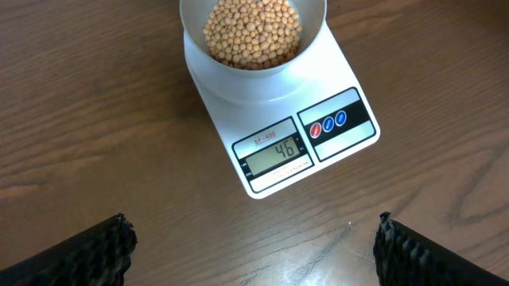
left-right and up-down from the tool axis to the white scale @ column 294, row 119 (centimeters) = 3.8 to the right; 2.0 down
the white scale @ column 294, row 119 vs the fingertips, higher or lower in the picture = higher
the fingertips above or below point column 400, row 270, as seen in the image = above
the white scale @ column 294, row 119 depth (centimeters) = 25.9
